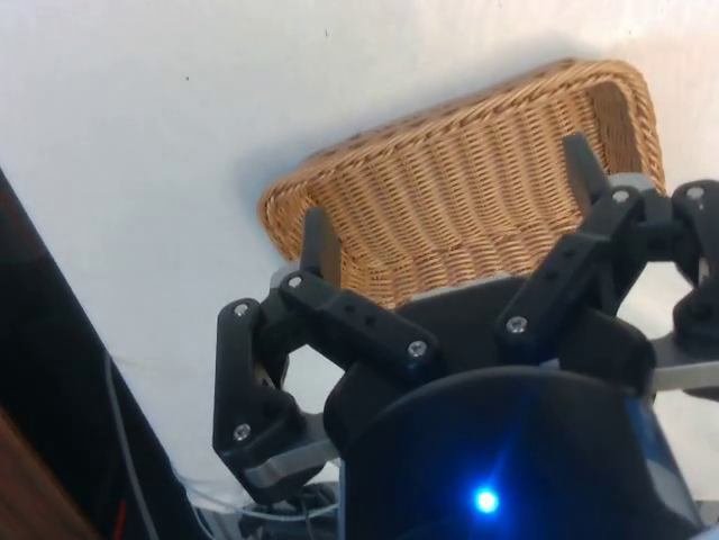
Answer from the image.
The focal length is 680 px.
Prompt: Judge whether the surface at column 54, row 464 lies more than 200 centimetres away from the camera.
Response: No.

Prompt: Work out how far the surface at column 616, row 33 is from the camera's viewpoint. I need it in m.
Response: Approximately 0.504 metres.

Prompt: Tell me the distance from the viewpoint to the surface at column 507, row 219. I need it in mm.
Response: Close to 604 millimetres.

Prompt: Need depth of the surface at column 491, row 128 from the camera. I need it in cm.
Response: About 54.1 centimetres from the camera.

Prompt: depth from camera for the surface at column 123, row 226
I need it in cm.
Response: It's roughly 62.8 centimetres from the lens.

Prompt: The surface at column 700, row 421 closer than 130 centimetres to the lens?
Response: Yes.

